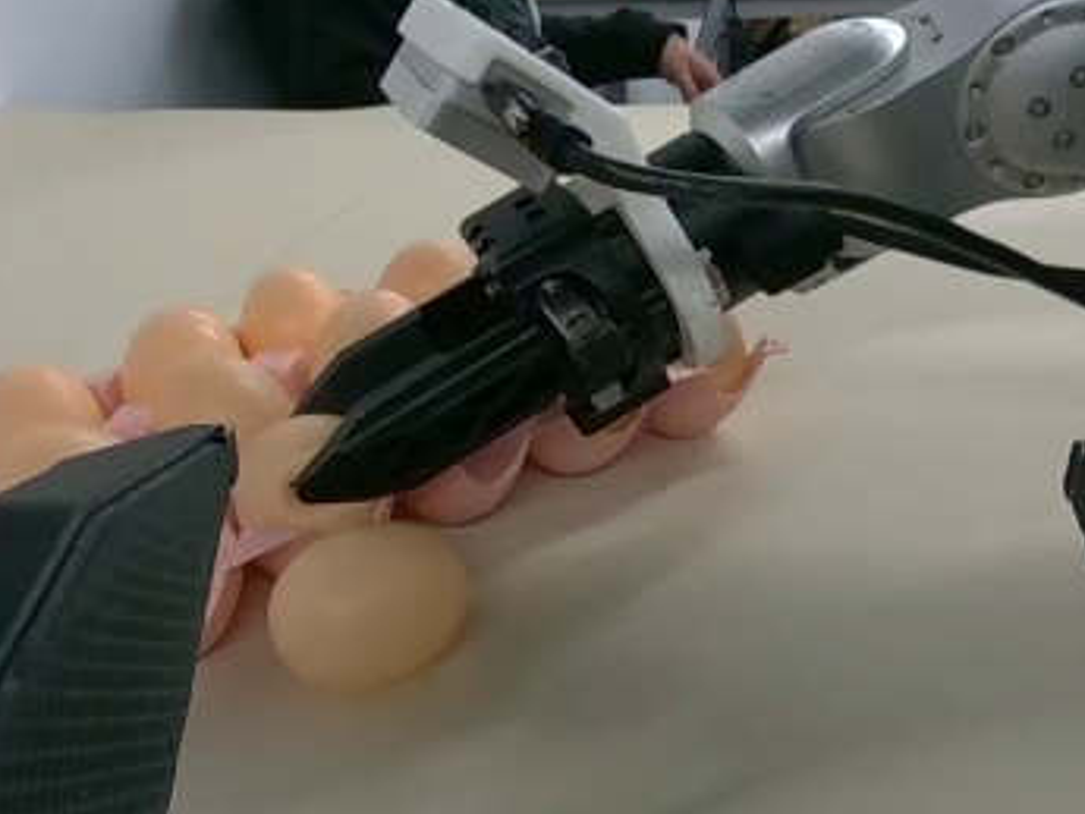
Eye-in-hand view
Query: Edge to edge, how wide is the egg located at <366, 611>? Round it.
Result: Approximately 5cm.
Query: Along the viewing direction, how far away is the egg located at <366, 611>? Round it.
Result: Looks like 29cm.
